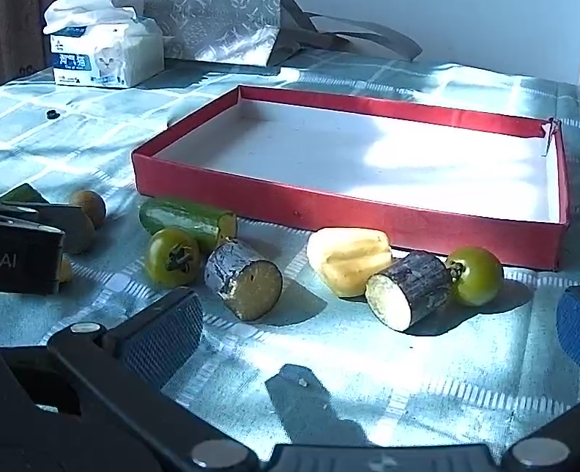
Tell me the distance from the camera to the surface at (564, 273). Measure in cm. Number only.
31.6
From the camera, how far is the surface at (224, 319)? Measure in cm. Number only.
29.7
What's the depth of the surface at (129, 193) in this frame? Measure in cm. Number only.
41.7
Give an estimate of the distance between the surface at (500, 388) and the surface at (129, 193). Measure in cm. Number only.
30.2
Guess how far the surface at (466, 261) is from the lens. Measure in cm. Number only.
28.8
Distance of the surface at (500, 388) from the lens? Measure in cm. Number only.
24.4
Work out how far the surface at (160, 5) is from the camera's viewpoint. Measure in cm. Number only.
70.3
